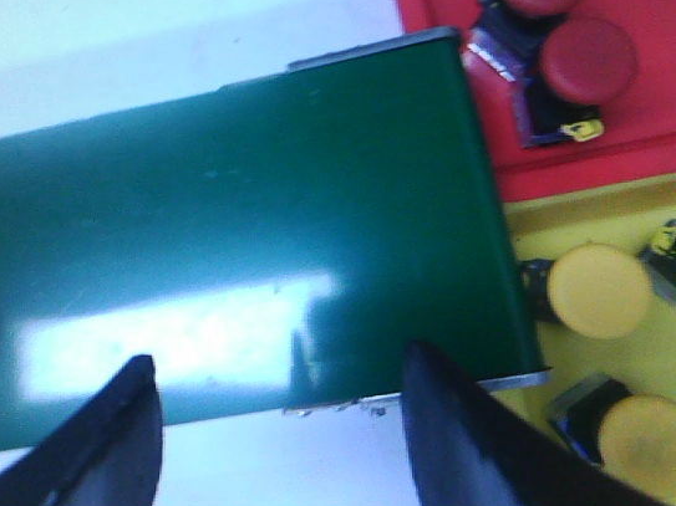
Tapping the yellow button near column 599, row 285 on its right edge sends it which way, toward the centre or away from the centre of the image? toward the centre
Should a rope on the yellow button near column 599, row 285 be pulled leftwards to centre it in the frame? yes
